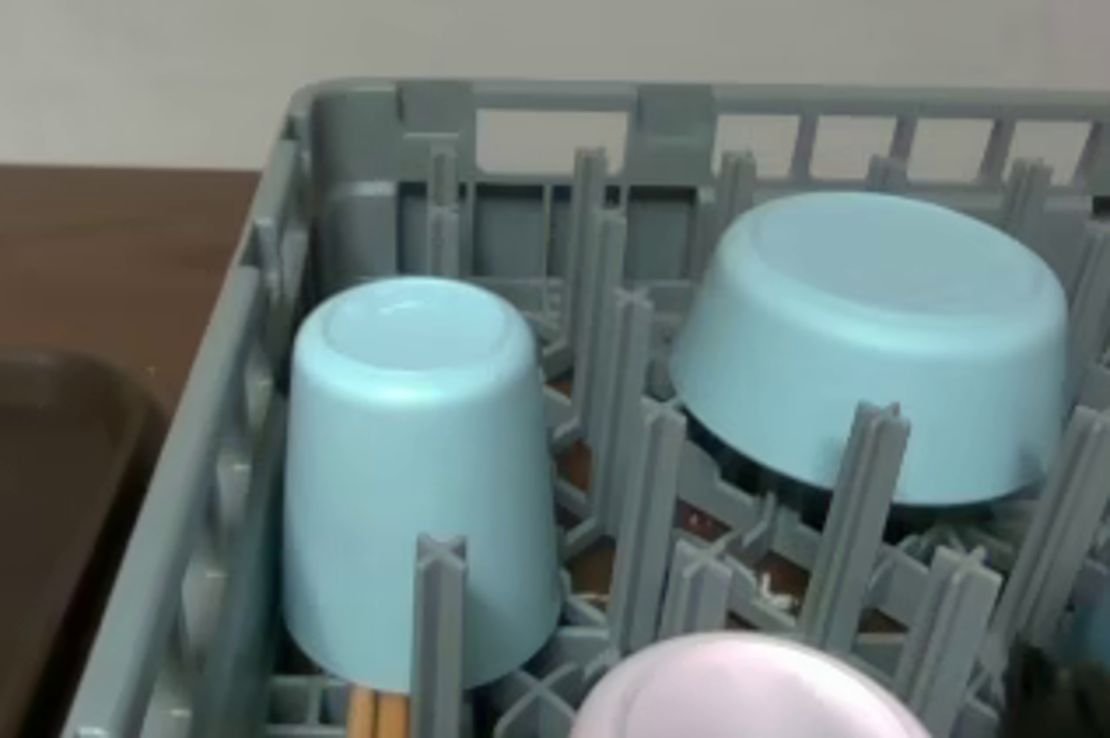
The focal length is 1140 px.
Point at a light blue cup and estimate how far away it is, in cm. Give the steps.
Location: (418, 414)
Edges: (288, 484), (551, 484)
Apparent size = 551 - 288 = 263 px
Actual size ≈ 6.3 cm
Depth = focal length * actual size / apparent size = 1140 * 6.3 / 263 = 27.3 cm
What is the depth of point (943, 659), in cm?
23.7
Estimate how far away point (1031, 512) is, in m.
0.316
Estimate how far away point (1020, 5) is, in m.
0.552
